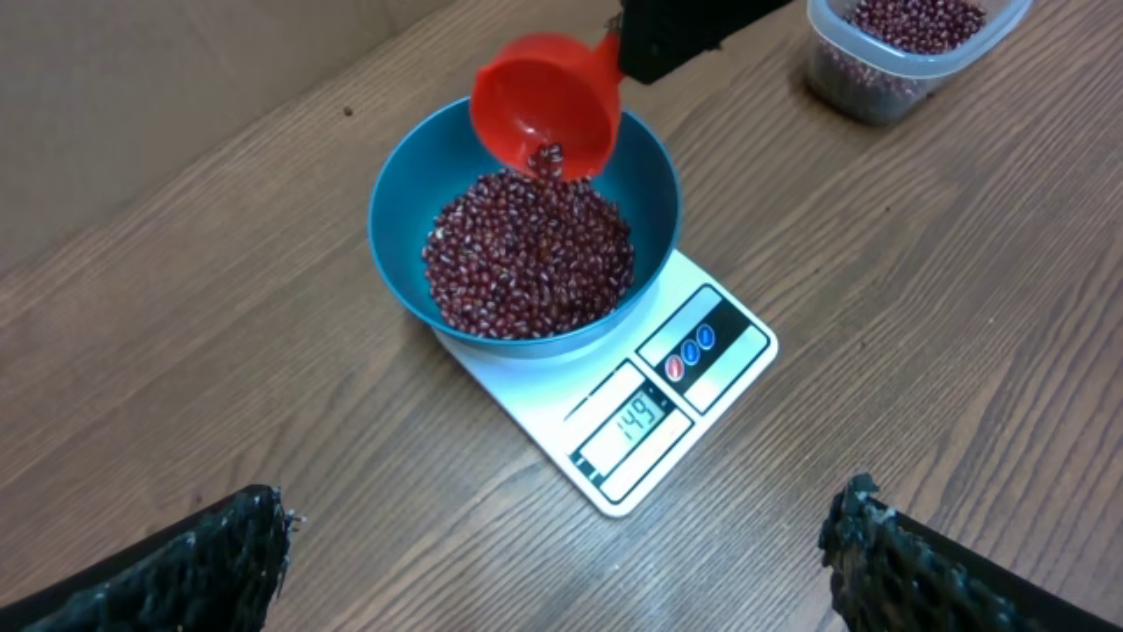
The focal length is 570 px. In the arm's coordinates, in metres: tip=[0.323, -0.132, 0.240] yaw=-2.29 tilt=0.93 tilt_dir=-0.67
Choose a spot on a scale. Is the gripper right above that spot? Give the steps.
Scale: at (618, 402)
Spot straight below the gripper: (590, 580)
Offset right in the picture ≈ 0.018 m
Offset up in the picture ≈ 0.095 m
Picture right, in the arm's axes = (cos(yaw), sin(yaw)) = (cos(-2.29), sin(-2.29)) = (-0.659, -0.752)
Picture up, in the arm's axes = (-sin(yaw), cos(yaw)) = (0.752, -0.659)
Move = offset right × picture right + offset up × picture up = 0.018 × (-0.659, -0.752) + 0.095 × (0.752, -0.659) = (0.060, -0.076) m
Target = tip + move = (0.323, -0.132) + (0.060, -0.076) = (0.383, -0.208) m
Distance to move = √(0.060² + (-0.076)²) = 0.097 m
Lined up (within 0.02 m)? 0.097 ≥ 0.02, so no
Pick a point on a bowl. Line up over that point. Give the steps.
Bowl: at (439, 160)
Spot straight below the gripper: (590, 580)
Offset right in the picture ≈ -0.088 m
Offset up in the picture ≈ 0.229 m
Picture right, in the arm's axes = (cos(yaw), sin(yaw)) = (cos(-2.29), sin(-2.29)) = (-0.659, -0.752)
Picture up, in the arm's axes = (-sin(yaw), cos(yaw)) = (0.752, -0.659)
Move = offset right × picture right + offset up × picture up = -0.088 × (-0.659, -0.752) + 0.229 × (0.752, -0.659) = (0.230, -0.085) m
Target = tip + move = (0.323, -0.132) + (0.230, -0.085) = (0.553, -0.217) m
Distance to move = √(0.230² + (-0.085)²) = 0.245 m
Lined up to begin with (within 0.02 m)? 0.245 ≥ 0.02, so no
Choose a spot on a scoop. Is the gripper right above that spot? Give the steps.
Scoop: at (548, 86)
Spot straight below the gripper: (590, 580)
Offset right in the picture ≈ -0.011 m
Offset up in the picture ≈ 0.175 m
Picture right, in the arm's axes = (cos(yaw), sin(yaw)) = (cos(-2.29), sin(-2.29)) = (-0.659, -0.752)
Picture up, in the arm's axes = (-sin(yaw), cos(yaw)) = (0.752, -0.659)
Move = offset right × picture right + offset up × picture up = -0.011 × (-0.659, -0.752) + 0.175 × (0.752, -0.659) = (0.139, -0.107) m
Target = tip + move = (0.323, -0.132) + (0.139, -0.107) = (0.462, -0.239) m
Distance to move = √(0.139² + (-0.107)²) = 0.175 m
Lined up (within 0.02 m)? 0.175 ≥ 0.02, so no
